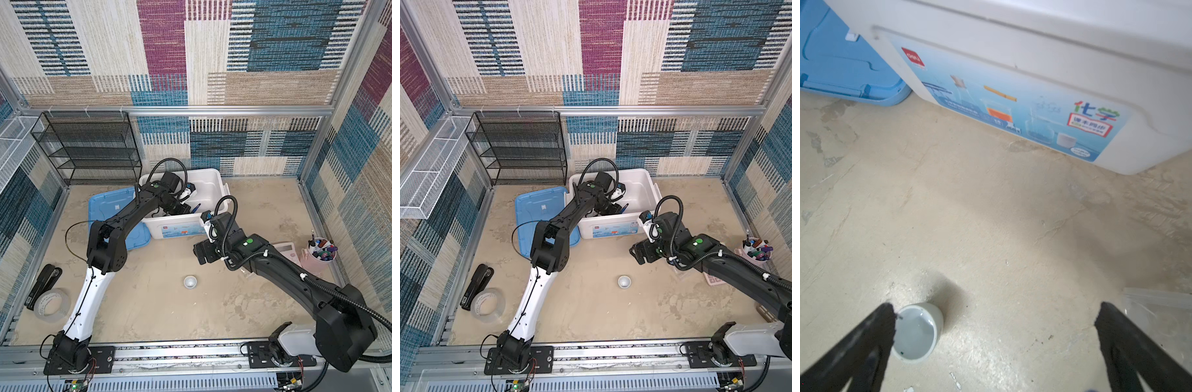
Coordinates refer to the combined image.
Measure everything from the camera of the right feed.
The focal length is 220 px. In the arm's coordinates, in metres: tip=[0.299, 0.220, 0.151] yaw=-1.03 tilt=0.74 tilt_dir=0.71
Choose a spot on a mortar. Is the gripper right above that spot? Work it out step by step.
Mortar: at (917, 334)
Going straight down, the gripper lands at: (1015, 282)
Gap right in the picture ~ -0.097 m
Gap up in the picture ~ -0.045 m
Picture right, in the arm's axes = (cos(yaw), sin(yaw)) = (cos(-1.03), sin(-1.03)) = (0.515, -0.857)
Picture up, in the arm's axes = (-sin(yaw), cos(yaw)) = (0.857, 0.515)
Move = gap right * picture right + gap up * picture up = -0.097 * (0.515, -0.857) + (-0.045) * (0.857, 0.515) = (-0.089, 0.060) m
Target = tip + move = (0.299, 0.220) + (-0.089, 0.060) = (0.210, 0.280) m
Length of the move = sqrt((-0.089)**2 + 0.060**2) = 0.107 m
Lined up (within 0.02 m)? 0.107 >= 0.02, so no
